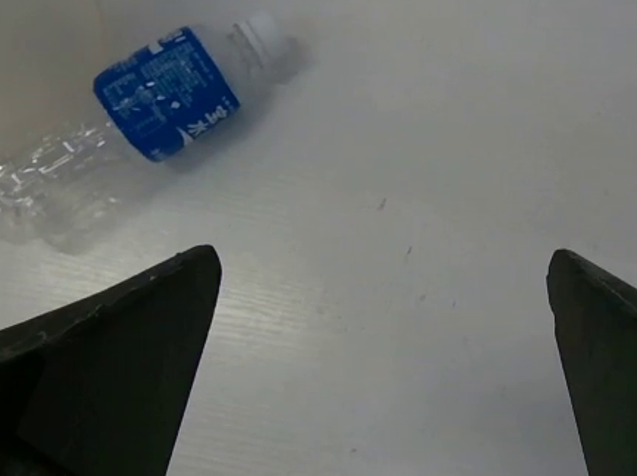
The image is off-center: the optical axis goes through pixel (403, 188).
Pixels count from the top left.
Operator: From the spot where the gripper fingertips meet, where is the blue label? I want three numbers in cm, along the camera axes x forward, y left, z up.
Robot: (18.9, 13.4, 7.3)
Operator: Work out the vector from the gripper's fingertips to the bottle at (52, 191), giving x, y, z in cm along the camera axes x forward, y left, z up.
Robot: (23.3, 22.8, 1.7)
